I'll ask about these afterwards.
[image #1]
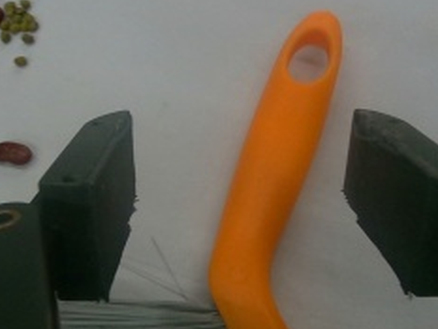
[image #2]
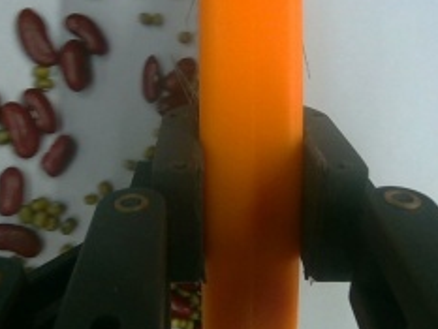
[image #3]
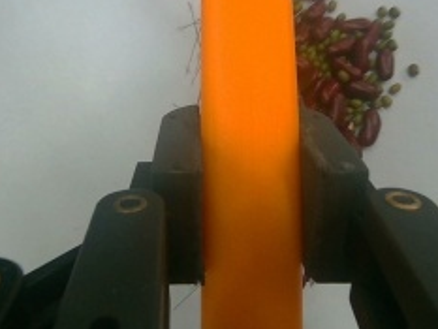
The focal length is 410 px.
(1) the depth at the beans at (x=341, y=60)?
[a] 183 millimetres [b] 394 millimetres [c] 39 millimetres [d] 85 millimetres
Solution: [a]
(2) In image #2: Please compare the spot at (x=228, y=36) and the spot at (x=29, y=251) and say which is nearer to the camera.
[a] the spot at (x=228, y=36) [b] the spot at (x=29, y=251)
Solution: [a]
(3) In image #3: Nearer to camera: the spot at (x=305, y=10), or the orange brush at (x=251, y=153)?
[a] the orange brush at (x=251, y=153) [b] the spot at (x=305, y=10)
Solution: [a]
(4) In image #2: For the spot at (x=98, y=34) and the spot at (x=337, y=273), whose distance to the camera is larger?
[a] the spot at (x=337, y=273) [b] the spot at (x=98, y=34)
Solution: [b]
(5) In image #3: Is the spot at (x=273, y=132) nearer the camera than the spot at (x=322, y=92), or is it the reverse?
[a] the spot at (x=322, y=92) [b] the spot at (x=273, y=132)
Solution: [b]
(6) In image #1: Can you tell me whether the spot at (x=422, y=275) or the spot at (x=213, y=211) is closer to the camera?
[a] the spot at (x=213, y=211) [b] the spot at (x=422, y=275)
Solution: [b]
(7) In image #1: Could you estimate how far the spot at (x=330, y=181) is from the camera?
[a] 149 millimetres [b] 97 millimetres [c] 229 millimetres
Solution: [a]
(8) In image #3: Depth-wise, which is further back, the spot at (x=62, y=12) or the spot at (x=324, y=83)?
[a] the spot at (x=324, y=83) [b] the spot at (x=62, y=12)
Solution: [b]
